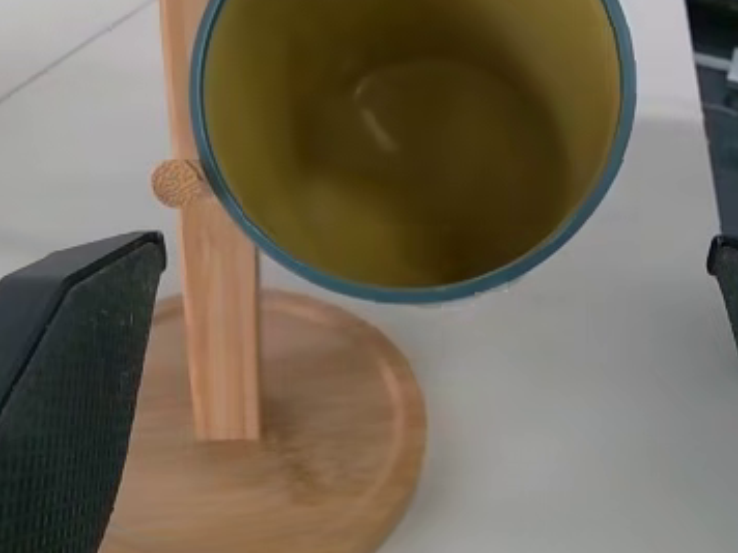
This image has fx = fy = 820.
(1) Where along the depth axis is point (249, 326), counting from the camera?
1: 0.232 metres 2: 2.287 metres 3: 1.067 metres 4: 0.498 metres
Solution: 1
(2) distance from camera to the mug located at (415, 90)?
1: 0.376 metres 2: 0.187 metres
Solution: 2
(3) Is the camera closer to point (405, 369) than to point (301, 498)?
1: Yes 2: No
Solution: 2
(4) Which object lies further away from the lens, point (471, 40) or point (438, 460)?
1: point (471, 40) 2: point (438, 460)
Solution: 2
